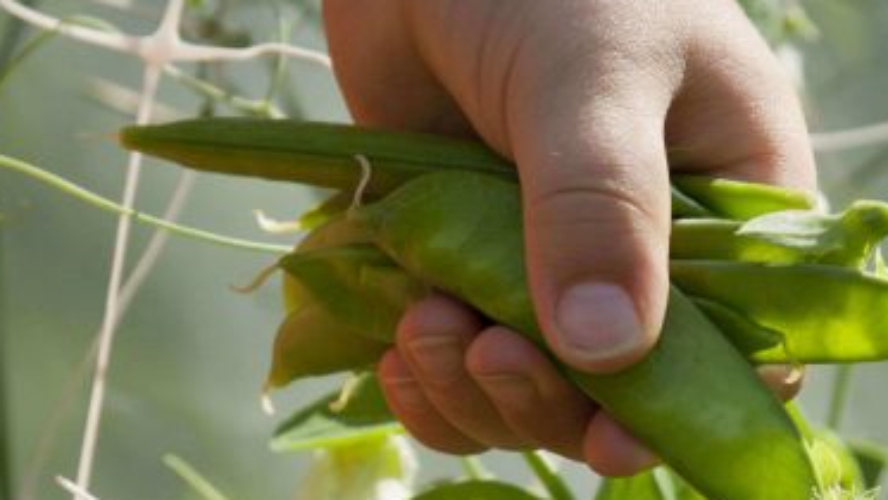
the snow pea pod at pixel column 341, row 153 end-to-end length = 0.088 m
